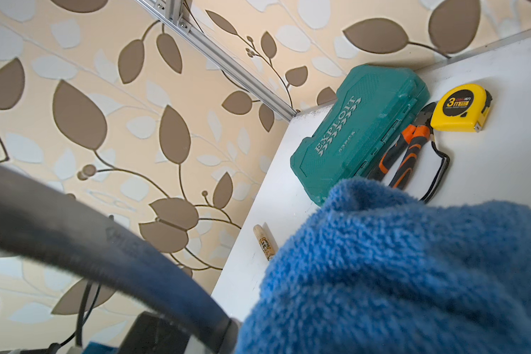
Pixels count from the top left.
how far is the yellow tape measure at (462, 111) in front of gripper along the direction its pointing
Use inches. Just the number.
9.4
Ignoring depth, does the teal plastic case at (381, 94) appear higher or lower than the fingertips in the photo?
higher
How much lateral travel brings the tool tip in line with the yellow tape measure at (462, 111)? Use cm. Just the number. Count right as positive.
+20.9
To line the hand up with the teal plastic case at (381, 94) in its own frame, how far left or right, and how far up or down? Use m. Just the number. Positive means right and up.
(+0.143, +0.043)
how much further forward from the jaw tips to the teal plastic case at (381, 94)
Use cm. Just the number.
33.8
